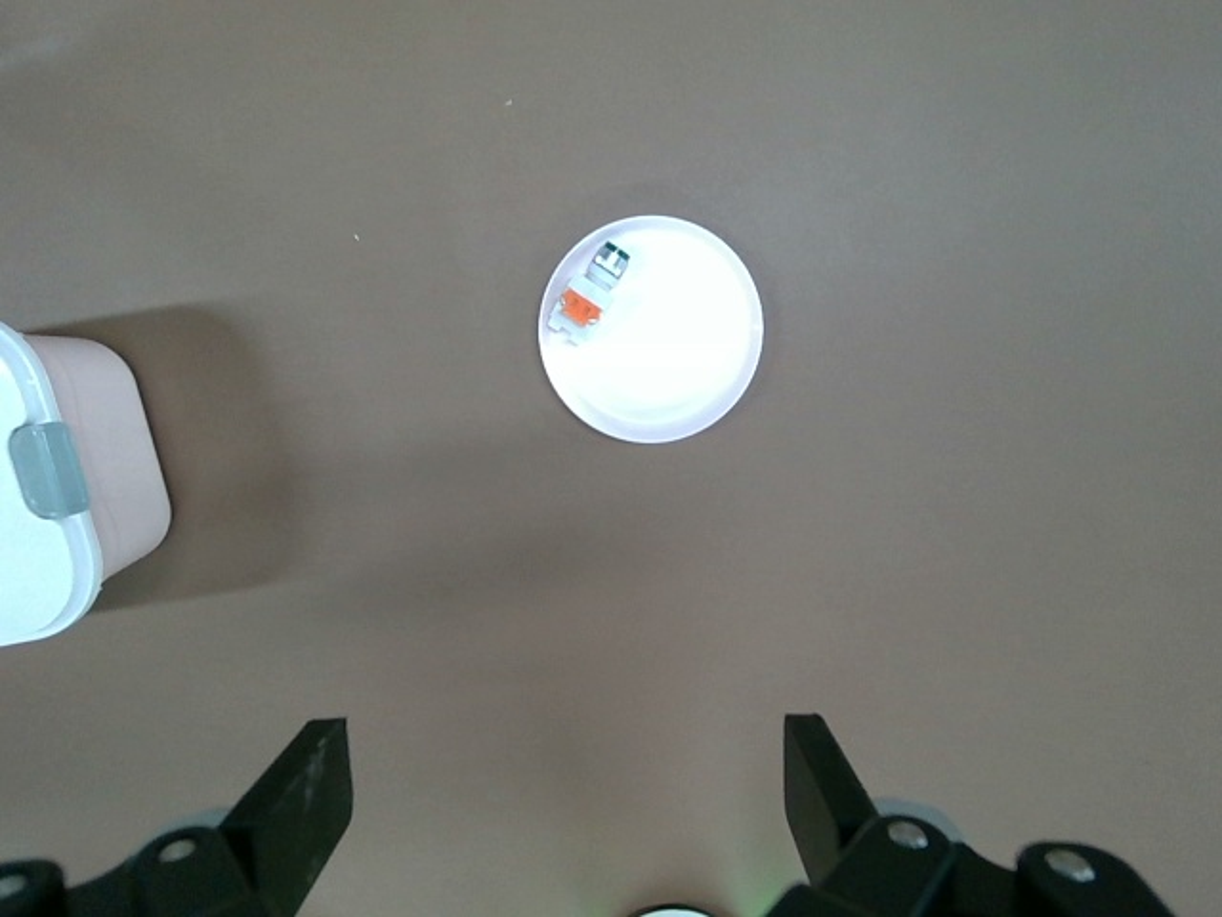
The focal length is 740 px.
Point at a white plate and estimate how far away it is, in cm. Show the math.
Pixel: (669, 362)
Opposite edges: (571, 409), (730, 249)
Size in the image = √((730 − 571)² + (409 − 249)²) = 226 px
Physical size ≈ 18.6 cm
Depth = focal length × physical size ÷ size in the image = 740 × 18.6 ÷ 226 = 60.9 cm
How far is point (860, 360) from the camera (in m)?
0.625
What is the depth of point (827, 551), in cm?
65.7
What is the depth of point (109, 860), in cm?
73.8
